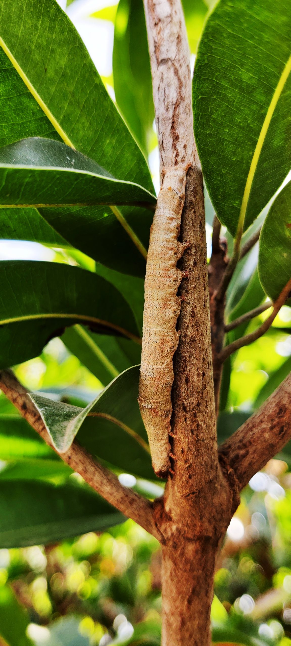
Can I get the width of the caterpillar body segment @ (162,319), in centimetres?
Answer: 0.6 centimetres
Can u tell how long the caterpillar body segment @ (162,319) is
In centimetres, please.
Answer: 5.5 centimetres
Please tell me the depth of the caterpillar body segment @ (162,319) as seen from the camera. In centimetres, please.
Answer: 8.8 centimetres
